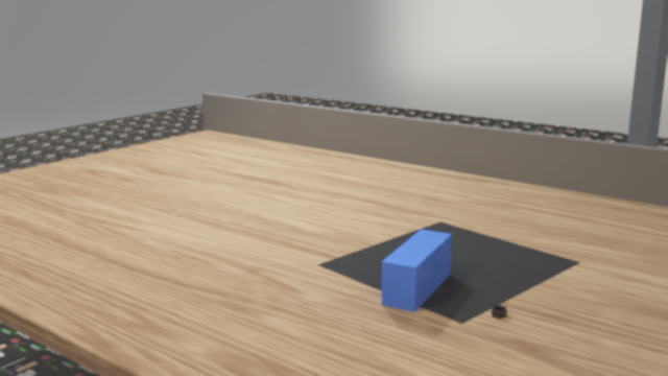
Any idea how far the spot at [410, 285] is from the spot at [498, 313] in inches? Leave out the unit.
4.7
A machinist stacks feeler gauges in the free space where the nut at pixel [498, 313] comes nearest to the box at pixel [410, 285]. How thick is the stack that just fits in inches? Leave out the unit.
3.6
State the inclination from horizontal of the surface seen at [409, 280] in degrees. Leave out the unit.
90
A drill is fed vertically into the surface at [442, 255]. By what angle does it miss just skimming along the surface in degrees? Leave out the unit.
0
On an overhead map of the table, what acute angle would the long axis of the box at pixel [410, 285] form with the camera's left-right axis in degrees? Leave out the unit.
63
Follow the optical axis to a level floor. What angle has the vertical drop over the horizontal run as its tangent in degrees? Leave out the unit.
16
